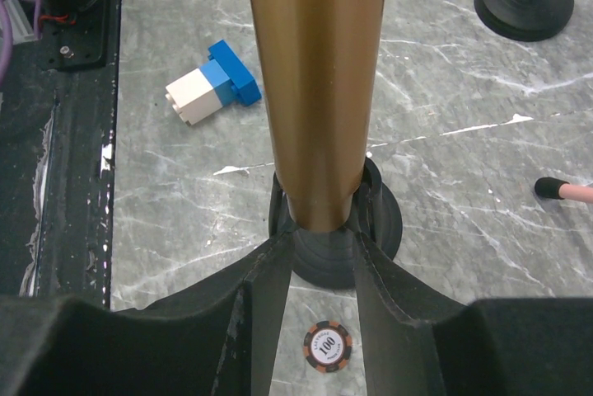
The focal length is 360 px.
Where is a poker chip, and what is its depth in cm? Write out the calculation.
Position in the image: (327, 338)
Opposite edges: (327, 321), (327, 372)
Apparent size = 372 - 321 = 51 px
Physical size: about 4.0 cm
Distance = focal length * physical size / apparent size = 360 * 4.0 / 51 = 28.2 cm
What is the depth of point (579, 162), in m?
0.350
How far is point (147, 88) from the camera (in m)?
0.391
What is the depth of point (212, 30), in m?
0.419
